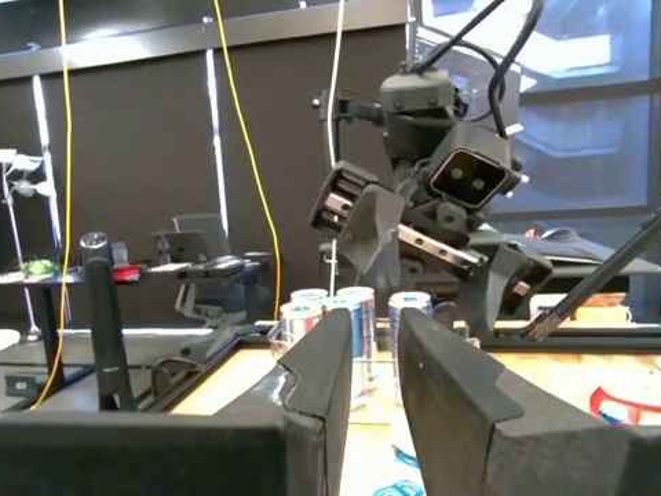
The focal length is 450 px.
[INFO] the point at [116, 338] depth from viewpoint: 6.6 feet
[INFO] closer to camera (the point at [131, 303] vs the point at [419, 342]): the point at [419, 342]
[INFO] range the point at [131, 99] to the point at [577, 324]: 10.7 feet
